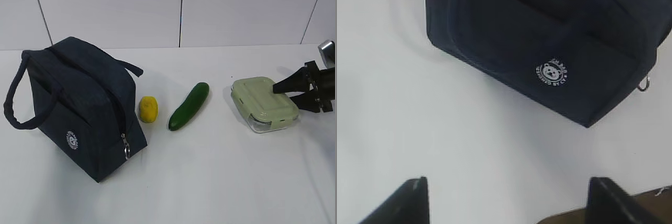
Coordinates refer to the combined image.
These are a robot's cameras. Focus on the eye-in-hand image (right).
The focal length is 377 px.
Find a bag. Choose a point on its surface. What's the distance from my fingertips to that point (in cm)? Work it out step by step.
Where the fingertips would meet: pixel (509, 216), depth ≈ 12.0 cm
Bag: pixel (553, 18), depth ≈ 34.0 cm
Forward = object depth - fingertip depth = 34.0 - 12.0 = 22.0 cm
Right of the fingertips ≈ 4.5 cm
Down from the fingertips ≈ -11.2 cm
Straight-line distance = √(forward² + right² + down²) = √(22.0² + 4.5² + (-11.2)²) = 25.1 cm
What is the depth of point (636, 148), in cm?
42.4
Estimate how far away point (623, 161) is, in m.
0.42
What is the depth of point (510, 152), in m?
0.41
